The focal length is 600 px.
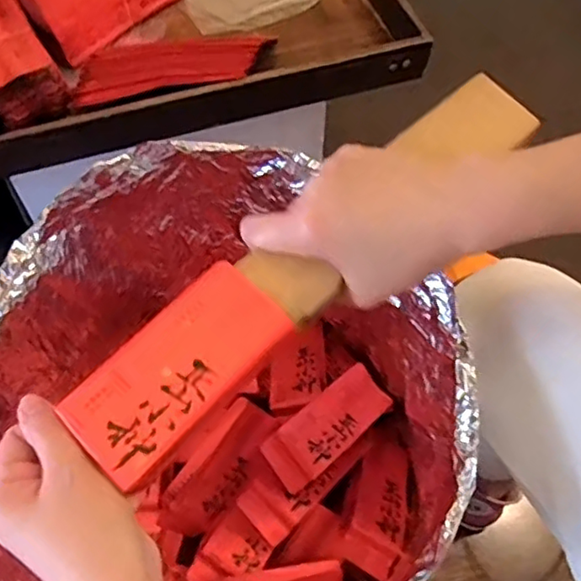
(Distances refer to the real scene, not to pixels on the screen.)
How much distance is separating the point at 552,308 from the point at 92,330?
1.315 feet

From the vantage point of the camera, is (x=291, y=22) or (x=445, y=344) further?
(x=291, y=22)

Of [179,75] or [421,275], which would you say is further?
[179,75]

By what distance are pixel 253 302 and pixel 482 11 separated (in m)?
1.539

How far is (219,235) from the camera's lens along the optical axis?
0.582 meters

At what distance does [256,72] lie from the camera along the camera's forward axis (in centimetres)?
52.4

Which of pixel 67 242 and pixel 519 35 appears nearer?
pixel 67 242

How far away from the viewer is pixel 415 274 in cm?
31.4

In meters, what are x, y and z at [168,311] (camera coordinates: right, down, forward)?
(-0.065, 0.012, 0.318)

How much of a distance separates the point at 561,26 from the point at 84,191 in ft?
4.638

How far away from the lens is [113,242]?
520mm

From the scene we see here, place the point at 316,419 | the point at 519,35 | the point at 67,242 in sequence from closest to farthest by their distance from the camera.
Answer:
the point at 67,242 < the point at 316,419 < the point at 519,35

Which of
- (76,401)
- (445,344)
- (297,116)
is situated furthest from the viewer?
(297,116)

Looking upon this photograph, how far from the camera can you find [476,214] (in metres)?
0.309

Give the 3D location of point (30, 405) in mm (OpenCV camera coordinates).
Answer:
(-134, 60, 305)

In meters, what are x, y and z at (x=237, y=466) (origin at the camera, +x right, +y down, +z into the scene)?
(-0.050, 0.165, 0.558)

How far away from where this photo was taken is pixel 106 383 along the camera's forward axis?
300mm

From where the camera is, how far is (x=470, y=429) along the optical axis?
37.5cm

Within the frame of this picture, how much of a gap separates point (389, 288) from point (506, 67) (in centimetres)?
152.0

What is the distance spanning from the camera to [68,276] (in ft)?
1.578

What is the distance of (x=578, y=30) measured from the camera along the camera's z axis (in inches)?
56.86

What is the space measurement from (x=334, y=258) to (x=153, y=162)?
0.723 ft

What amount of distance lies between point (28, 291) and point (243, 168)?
0.194 metres
